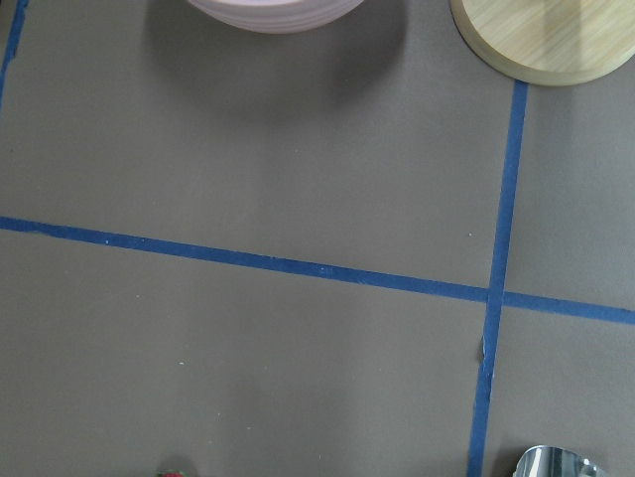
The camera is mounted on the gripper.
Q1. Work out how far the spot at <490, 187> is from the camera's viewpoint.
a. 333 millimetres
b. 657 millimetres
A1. a.

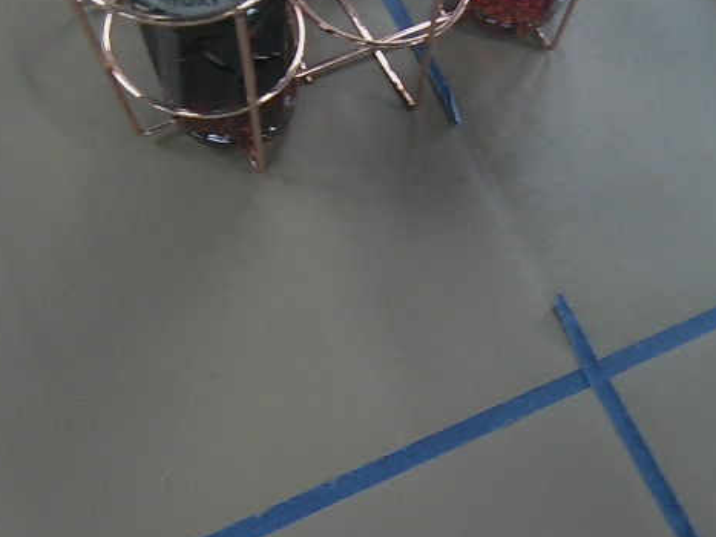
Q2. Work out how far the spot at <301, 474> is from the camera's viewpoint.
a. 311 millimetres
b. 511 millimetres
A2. a.

